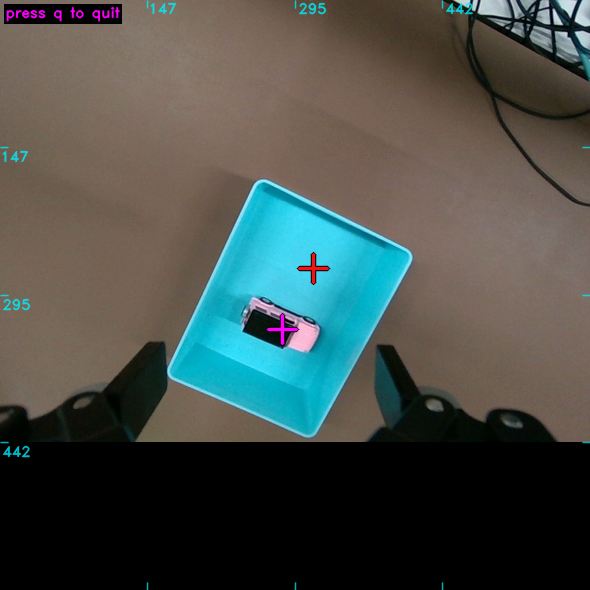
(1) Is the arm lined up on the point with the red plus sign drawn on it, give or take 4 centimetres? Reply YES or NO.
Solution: NO
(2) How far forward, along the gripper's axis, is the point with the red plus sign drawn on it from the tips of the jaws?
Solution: About 39.3 centimetres along the axis.
